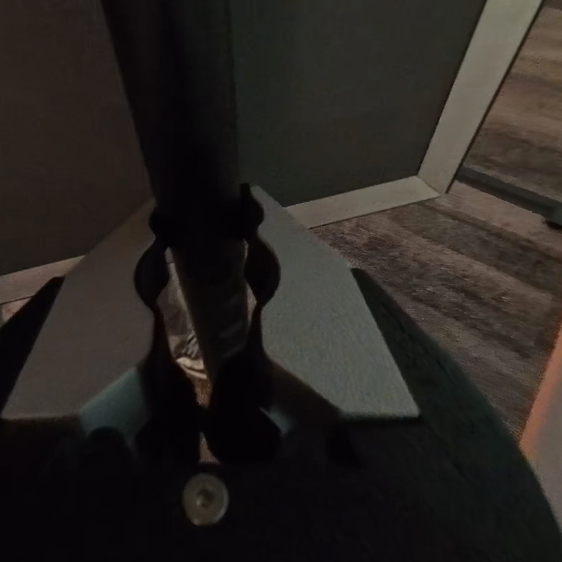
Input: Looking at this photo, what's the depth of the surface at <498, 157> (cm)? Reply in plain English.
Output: From the lens, the surface at <498, 157> is about 156 centimeters away.
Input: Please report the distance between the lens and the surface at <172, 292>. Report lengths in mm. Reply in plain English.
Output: The surface at <172, 292> has a depth from the camera of 396 millimeters.
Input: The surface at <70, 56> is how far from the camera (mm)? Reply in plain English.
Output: Along the camera's viewing axis, the surface at <70, 56> is 103 millimeters out.
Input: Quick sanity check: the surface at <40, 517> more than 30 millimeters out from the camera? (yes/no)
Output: yes
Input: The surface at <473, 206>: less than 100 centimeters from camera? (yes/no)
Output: no
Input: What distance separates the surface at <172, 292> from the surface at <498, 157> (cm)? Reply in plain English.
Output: The vector from the surface at <172, 292> to the surface at <498, 157> has a length of 154 centimeters.
